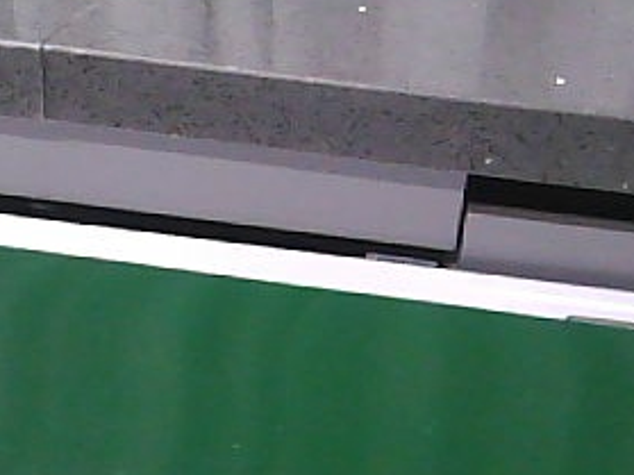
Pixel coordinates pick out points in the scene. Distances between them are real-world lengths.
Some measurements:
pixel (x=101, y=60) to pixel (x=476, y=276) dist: 22.4 centimeters
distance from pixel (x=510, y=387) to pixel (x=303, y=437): 7.6 centimeters
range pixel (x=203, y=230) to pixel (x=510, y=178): 16.9 centimeters
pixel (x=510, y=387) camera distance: 35.8 centimeters
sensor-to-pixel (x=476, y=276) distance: 60.0 centimeters
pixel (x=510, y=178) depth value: 57.3 centimeters
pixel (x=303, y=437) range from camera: 32.3 centimeters
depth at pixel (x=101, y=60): 56.7 centimeters
